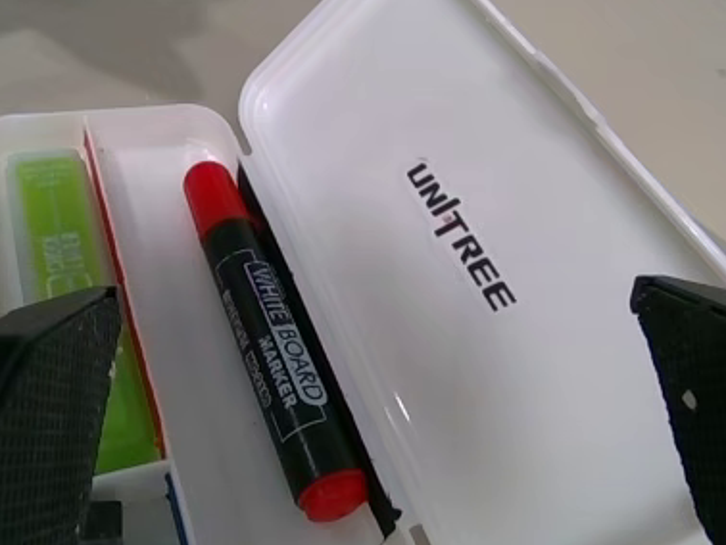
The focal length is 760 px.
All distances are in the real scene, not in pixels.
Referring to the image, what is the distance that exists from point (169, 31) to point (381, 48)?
0.131m

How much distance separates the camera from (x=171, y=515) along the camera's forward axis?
0.614ft

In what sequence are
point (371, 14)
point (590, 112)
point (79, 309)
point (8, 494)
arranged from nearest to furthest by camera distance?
point (8, 494) < point (79, 309) < point (590, 112) < point (371, 14)

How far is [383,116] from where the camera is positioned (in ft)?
0.758

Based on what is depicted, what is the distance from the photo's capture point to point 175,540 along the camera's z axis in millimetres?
182

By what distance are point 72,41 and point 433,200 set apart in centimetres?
18.8

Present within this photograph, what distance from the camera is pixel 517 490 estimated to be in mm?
174

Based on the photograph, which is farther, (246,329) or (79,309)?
(246,329)

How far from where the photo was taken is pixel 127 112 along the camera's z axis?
262mm

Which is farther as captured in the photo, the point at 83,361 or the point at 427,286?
the point at 427,286

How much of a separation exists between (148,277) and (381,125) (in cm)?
8.6

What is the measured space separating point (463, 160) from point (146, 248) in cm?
10.5

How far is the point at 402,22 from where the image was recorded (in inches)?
9.31

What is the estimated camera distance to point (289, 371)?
197mm

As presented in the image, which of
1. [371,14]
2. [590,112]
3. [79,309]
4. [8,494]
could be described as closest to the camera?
[8,494]

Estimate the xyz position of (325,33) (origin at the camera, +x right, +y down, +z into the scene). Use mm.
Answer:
(-13, -82, 258)

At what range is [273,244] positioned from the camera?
0.750 ft

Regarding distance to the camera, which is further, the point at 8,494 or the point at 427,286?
the point at 427,286

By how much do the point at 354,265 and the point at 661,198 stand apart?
3.54 inches

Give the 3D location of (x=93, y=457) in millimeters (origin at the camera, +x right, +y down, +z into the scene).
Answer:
(-32, 22, 90)

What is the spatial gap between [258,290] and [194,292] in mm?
30

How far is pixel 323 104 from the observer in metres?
0.249

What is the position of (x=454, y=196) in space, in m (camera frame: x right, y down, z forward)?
(0.024, -0.020, 0.205)
